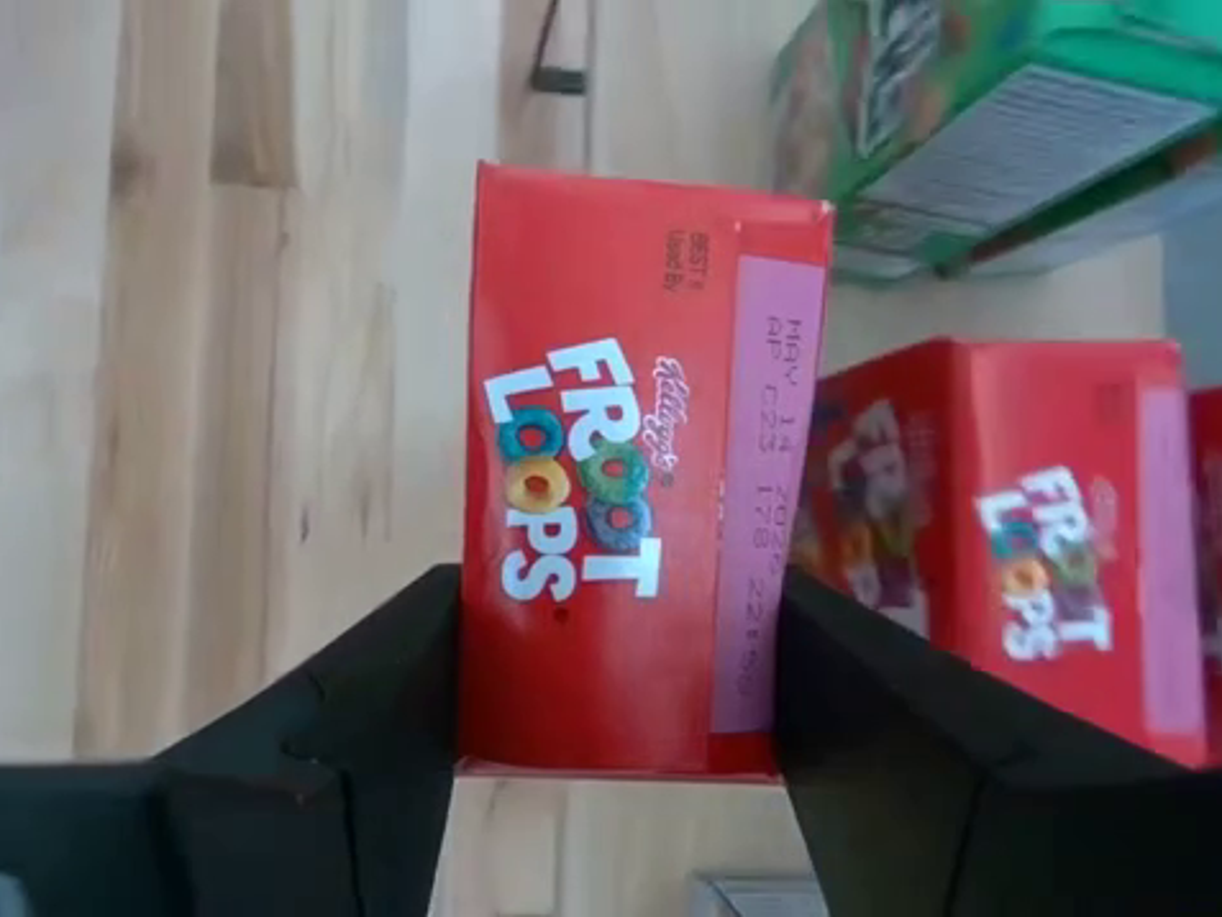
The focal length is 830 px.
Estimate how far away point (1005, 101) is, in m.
0.15
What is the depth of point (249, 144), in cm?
38.4
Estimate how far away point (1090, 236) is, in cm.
22.5
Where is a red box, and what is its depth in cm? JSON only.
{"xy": [649, 280], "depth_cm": 9.0}
